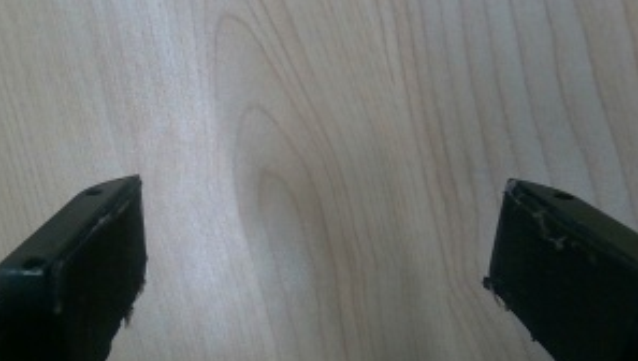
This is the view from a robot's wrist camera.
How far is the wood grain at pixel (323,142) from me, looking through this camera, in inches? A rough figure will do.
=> The depth is 6 inches.
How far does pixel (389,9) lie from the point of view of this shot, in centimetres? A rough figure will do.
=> Around 14 centimetres.
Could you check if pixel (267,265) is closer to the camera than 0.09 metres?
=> no
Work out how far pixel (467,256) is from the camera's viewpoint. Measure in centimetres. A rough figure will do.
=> About 15 centimetres from the camera.
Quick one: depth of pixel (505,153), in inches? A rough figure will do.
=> About 6 inches from the camera.
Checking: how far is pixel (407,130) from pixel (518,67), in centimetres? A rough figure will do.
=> About 4 centimetres apart.
